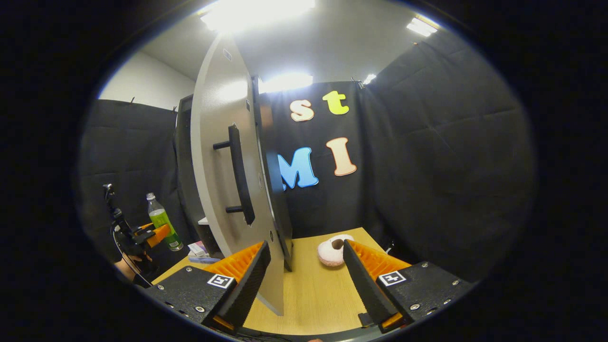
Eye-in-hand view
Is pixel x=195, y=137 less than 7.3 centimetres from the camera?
no
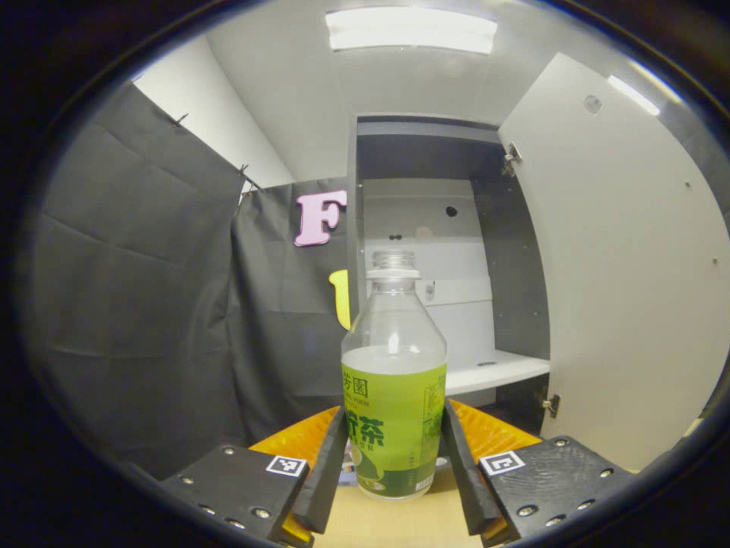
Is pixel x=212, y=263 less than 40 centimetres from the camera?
no
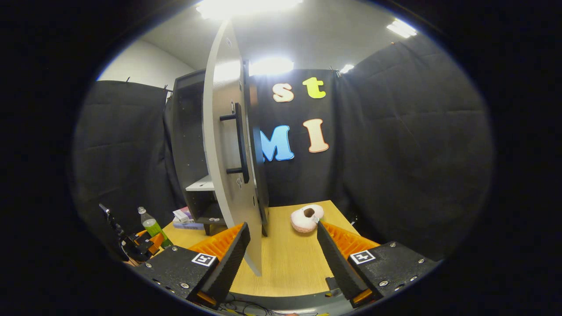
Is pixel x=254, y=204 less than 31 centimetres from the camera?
no
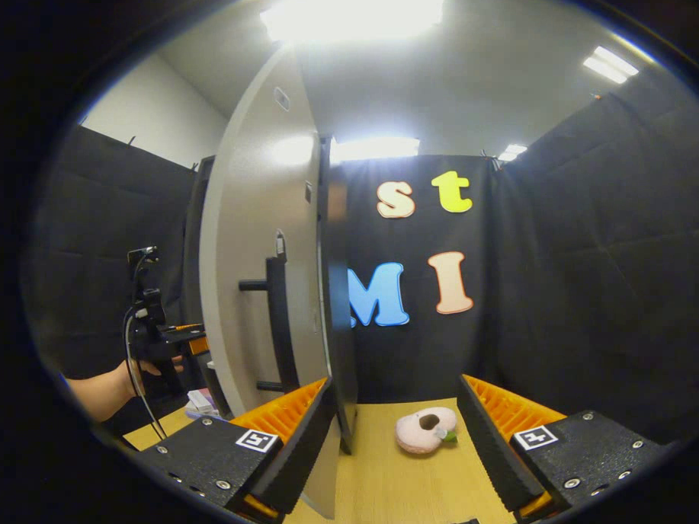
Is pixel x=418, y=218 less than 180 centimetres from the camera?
yes
